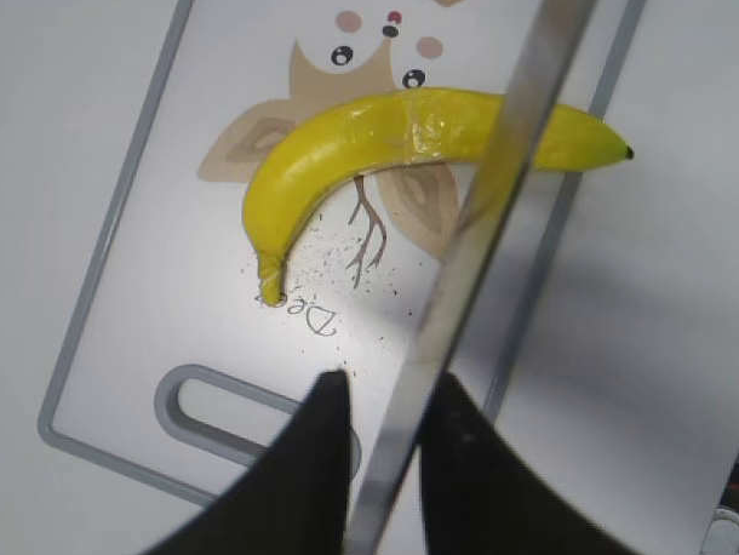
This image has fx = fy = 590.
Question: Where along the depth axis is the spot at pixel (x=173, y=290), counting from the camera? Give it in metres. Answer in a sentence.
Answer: Relative to the camera, the spot at pixel (x=173, y=290) sits at a depth of 0.312 m.

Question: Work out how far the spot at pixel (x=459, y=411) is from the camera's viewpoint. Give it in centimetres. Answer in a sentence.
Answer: The spot at pixel (x=459, y=411) is at a depth of 10.0 cm.

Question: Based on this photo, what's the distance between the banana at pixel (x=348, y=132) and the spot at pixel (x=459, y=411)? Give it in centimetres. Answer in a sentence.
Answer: Taking depth into account, the banana at pixel (x=348, y=132) and the spot at pixel (x=459, y=411) are 18.8 cm apart.

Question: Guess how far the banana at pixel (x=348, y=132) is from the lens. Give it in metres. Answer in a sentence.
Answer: The depth of the banana at pixel (x=348, y=132) is 0.265 m.

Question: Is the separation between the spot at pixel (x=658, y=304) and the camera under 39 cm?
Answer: Yes

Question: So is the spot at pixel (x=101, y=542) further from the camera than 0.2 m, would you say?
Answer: Yes

